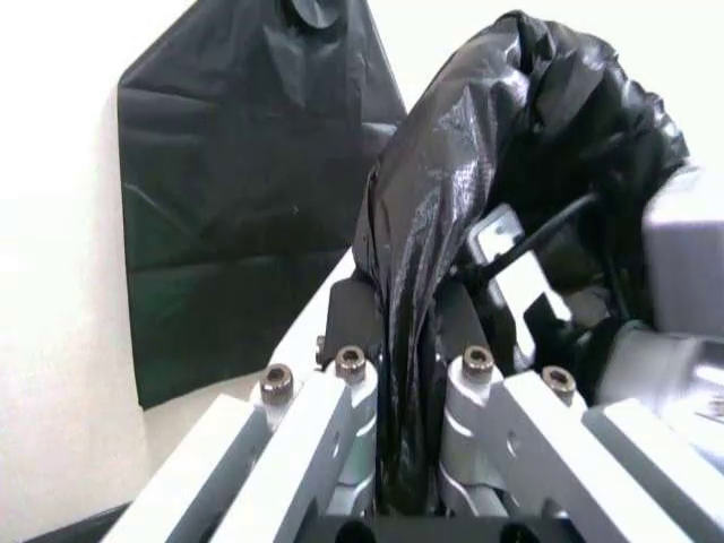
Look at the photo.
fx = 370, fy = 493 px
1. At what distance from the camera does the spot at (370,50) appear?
The camera is 0.383 metres from the spot at (370,50).
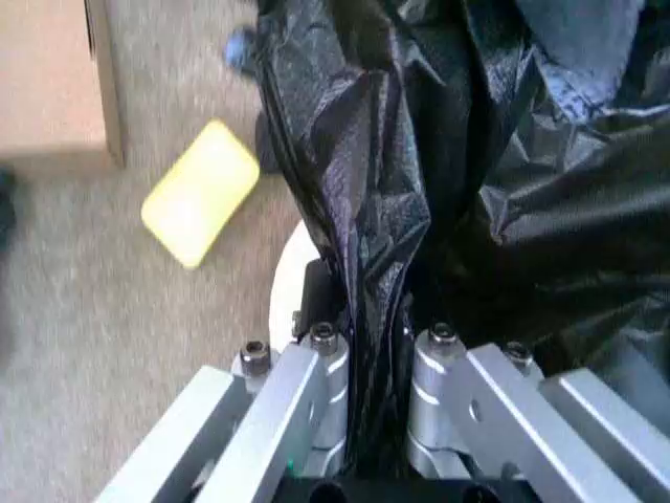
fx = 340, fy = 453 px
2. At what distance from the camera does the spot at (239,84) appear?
The camera is 0.406 metres from the spot at (239,84).
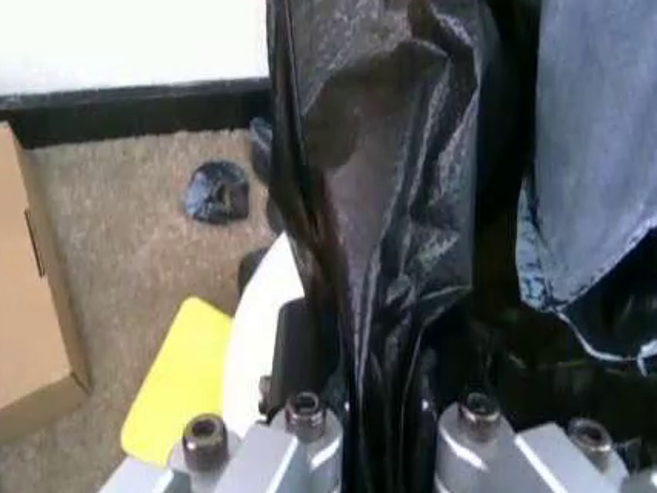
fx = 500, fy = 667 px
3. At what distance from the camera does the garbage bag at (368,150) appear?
The camera is 0.112 metres from the garbage bag at (368,150).
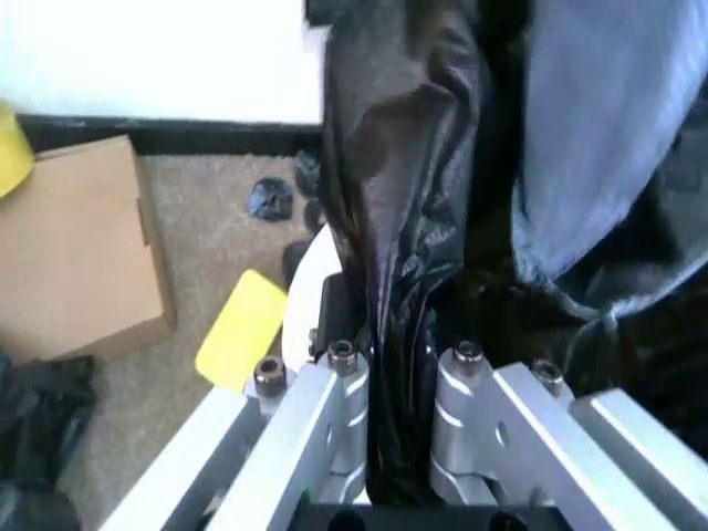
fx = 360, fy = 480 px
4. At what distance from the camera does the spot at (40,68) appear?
The camera is 0.371 metres from the spot at (40,68).
